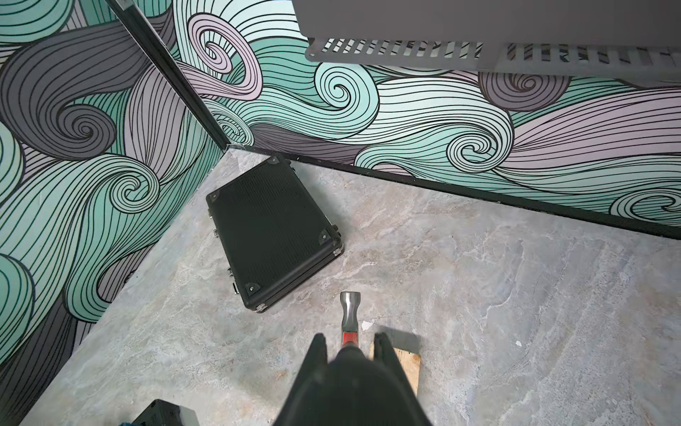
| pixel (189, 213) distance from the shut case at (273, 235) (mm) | 308 |
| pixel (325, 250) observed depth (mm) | 463 |
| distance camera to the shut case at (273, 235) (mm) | 492 |
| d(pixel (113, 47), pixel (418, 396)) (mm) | 863 |
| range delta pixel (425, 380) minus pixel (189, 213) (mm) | -254 |
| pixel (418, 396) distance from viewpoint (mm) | 374 |
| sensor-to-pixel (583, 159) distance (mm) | 428 |
